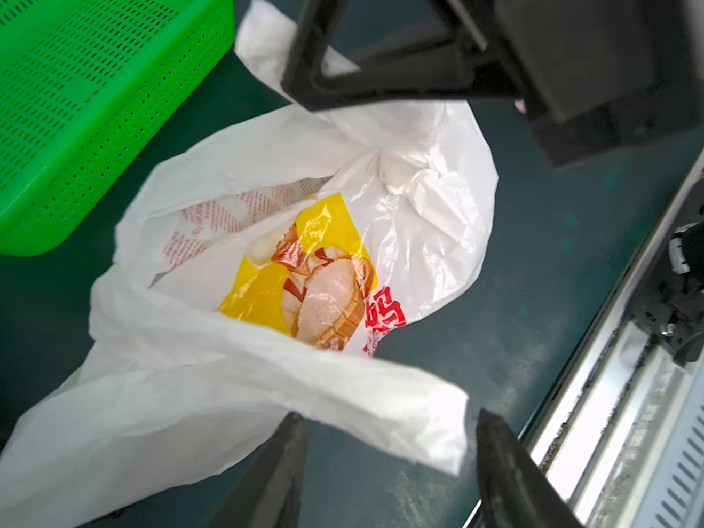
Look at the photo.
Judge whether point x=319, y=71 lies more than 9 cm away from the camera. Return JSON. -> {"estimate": true}
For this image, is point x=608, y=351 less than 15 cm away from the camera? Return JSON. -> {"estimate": false}
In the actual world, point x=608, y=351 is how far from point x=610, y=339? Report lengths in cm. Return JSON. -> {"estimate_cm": 1.1}
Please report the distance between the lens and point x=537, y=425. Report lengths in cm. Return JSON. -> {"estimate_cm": 29.9}
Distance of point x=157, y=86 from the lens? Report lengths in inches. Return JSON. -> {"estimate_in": 12.7}
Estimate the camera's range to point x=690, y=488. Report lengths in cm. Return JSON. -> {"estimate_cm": 27.8}
